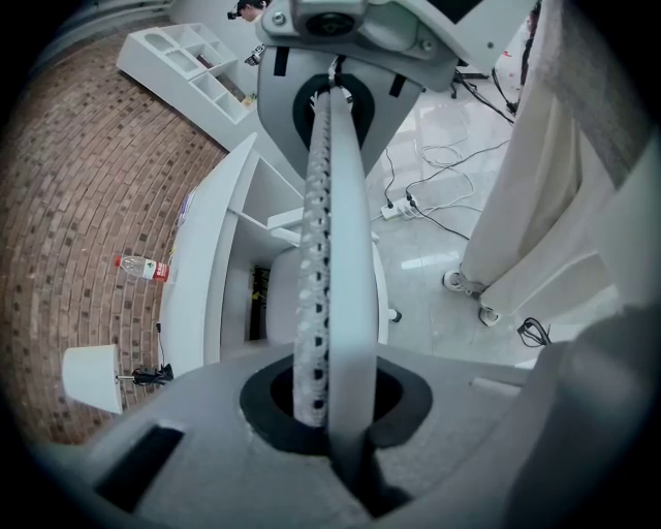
- please estimate depth for the surface at (444, 257)
I need it in cm. Write numbers in words.
- seventy-two centimetres
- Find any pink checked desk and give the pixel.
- no pink checked desk in this image
- Give the pixel coordinates of a desk.
- (196, 258)
